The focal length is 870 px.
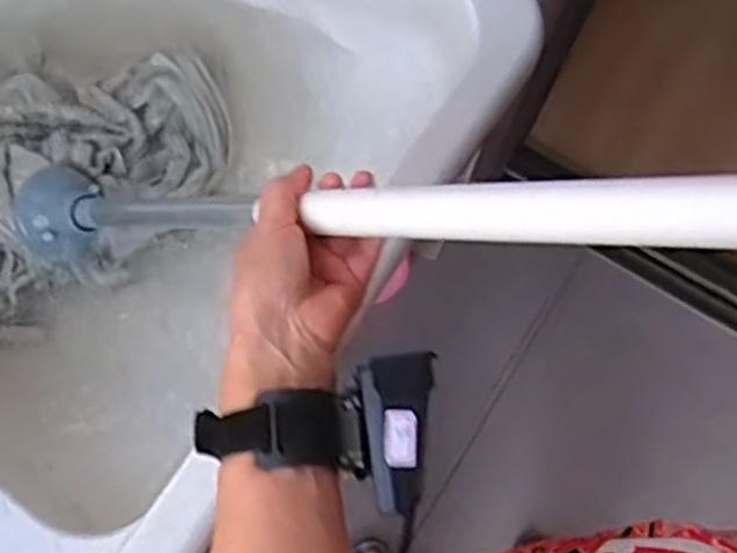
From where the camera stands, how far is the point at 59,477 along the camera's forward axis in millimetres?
661

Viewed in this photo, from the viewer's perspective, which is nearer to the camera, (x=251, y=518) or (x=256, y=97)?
(x=251, y=518)

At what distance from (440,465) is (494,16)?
34.81 inches

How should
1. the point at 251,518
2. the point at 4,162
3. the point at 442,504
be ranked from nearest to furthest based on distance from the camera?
1. the point at 251,518
2. the point at 4,162
3. the point at 442,504

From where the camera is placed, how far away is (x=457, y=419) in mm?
1449

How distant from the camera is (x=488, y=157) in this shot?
1341mm

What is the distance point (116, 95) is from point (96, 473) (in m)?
0.355

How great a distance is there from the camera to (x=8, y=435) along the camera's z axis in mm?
676

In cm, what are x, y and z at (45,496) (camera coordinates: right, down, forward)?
(-24.5, 16.7, 64.8)

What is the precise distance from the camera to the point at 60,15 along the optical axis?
0.831 m

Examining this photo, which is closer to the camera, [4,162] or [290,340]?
[290,340]

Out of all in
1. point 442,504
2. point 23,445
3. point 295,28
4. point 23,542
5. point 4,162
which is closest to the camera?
point 23,542

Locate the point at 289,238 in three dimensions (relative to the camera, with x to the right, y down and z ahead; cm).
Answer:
(-4.2, -2.0, 45.6)

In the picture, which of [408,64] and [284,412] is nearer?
[284,412]

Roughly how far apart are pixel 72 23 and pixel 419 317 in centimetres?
80.1

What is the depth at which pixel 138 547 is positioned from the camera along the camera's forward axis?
1.800 ft

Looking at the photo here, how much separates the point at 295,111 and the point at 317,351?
441 millimetres

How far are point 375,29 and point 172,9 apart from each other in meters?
0.211

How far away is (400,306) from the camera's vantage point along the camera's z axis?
1.464m

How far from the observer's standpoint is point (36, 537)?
0.566m

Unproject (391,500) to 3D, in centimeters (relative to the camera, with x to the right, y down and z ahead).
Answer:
(1.0, 10.5, 41.5)

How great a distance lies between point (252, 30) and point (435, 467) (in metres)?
0.811

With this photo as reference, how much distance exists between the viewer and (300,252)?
457 mm
